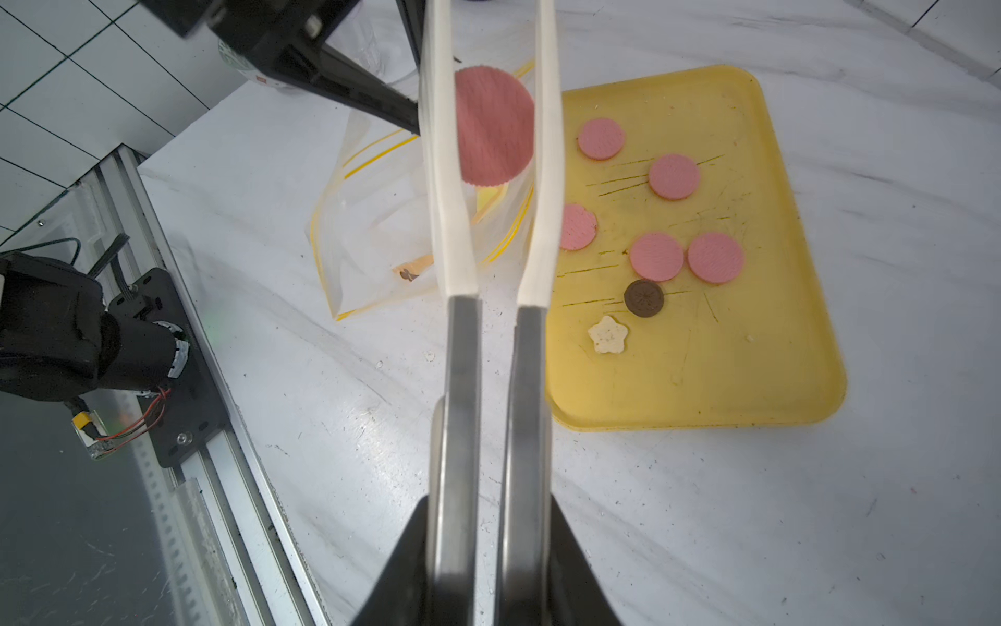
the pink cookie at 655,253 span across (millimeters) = 43
